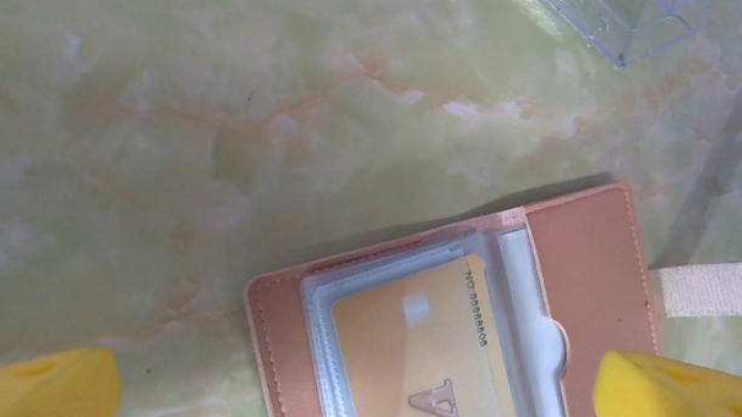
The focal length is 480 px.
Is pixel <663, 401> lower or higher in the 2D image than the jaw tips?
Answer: Lower
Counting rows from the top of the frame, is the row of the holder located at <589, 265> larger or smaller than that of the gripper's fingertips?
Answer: Smaller
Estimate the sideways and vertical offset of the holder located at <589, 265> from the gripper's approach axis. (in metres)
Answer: 0.092m right, 0.045m down
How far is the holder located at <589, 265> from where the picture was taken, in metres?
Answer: About 0.189m
